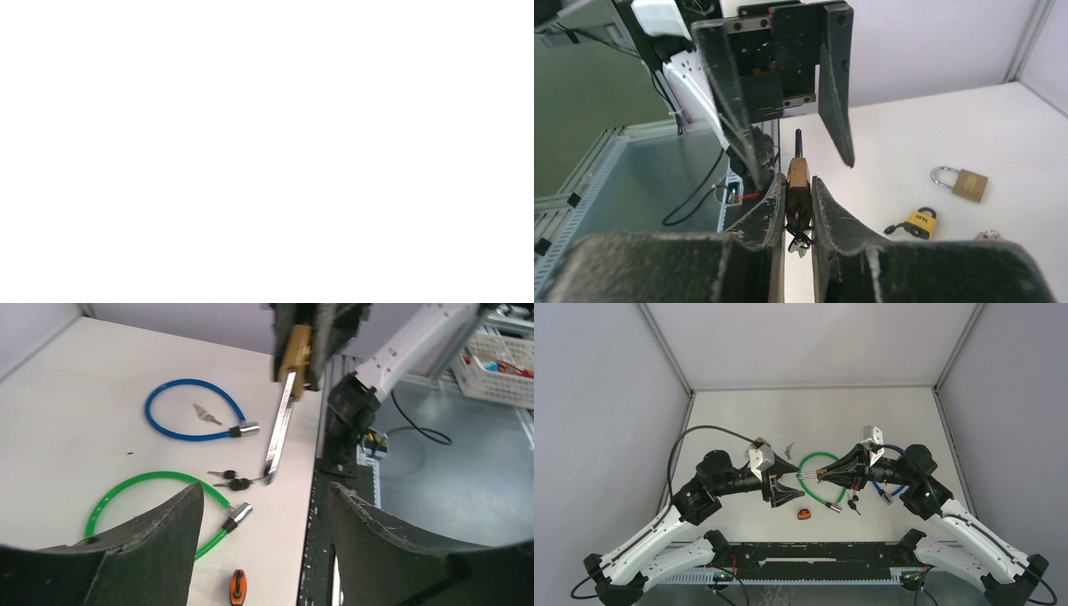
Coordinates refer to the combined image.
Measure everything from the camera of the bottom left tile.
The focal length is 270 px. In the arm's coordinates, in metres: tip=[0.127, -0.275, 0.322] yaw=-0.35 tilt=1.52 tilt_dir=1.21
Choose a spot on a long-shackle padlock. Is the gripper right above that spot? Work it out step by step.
Long-shackle padlock: pixel (293, 356)
Where the gripper would land: (248, 590)
Gap right in the image: about 0.008 m
Gap up in the image: about 0.038 m
Image right, in the arm's axes = (cos(yaw), sin(yaw)) = (cos(-0.35), sin(-0.35)) = (0.939, -0.343)
Image up, in the arm's axes = (-sin(yaw), cos(yaw)) = (0.343, 0.939)
Move = gap right * image right + gap up * image up = 0.008 * (0.939, -0.343) + 0.038 * (0.343, 0.939) = (0.021, 0.033) m
New position = tip + move = (0.127, -0.275) + (0.021, 0.033) = (0.148, -0.242) m
Distance to move = sqrt(0.021^2 + 0.033^2) = 0.039 m
Lined up (within 0.02 m)? 0.039 >= 0.02, so no
